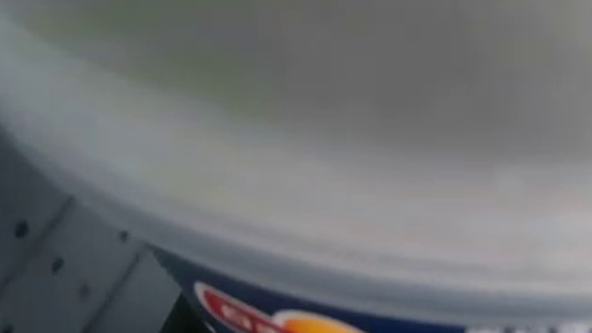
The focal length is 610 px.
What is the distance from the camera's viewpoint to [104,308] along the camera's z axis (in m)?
0.230

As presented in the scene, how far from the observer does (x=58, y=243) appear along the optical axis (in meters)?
0.194

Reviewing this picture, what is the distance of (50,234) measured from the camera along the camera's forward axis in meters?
0.189

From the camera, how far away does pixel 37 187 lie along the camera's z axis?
17.8cm

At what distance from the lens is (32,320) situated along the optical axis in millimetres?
196

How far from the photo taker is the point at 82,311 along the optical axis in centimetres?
21.9
